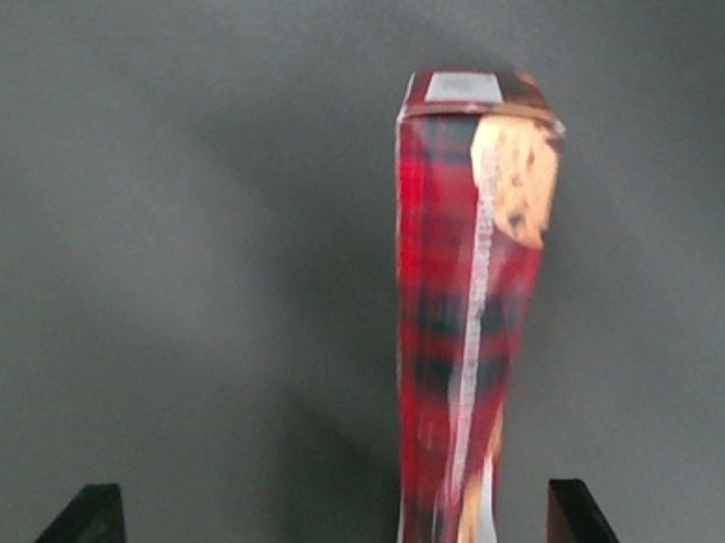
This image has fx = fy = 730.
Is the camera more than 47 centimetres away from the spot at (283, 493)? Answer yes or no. no
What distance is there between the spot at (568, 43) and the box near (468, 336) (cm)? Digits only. 11.1
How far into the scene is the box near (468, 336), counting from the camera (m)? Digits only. 0.197
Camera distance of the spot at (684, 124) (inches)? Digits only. 9.6
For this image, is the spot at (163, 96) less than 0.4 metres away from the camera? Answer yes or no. yes
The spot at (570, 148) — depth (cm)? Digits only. 24.8
